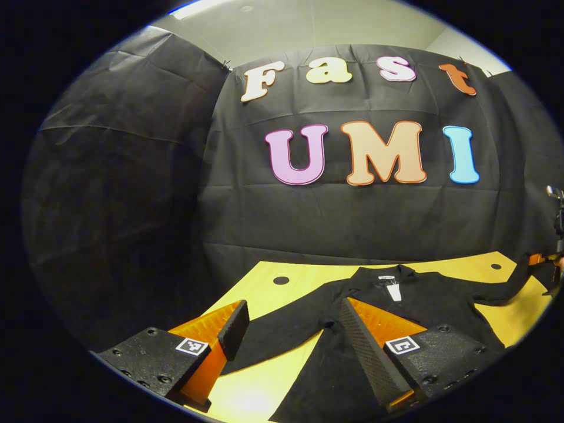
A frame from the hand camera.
> Guess how far pixel <230, 239> is from the lens.
That's 36.6 in.
> How far into the scene is pixel <316, 144>, counting from the camera?
Its depth is about 29.1 in.
> In this image, is pixel <389, 121> over 57 in away from the camera?
no
> At what distance from the camera does pixel <275, 111> appear?
I'd say 31.8 in.
> Need depth of pixel <344, 90> from the camera.
The depth is 25.5 in.
> how far apart pixel <230, 239> and pixel <275, 111>
The distance is about 30.5 in.
> How far away from the viewer does pixel <298, 145> sit?
I'd say 30.7 in.
> Calculate the distance from pixel <389, 121> to pixel <344, 90>.
It comes to 10.5 in.
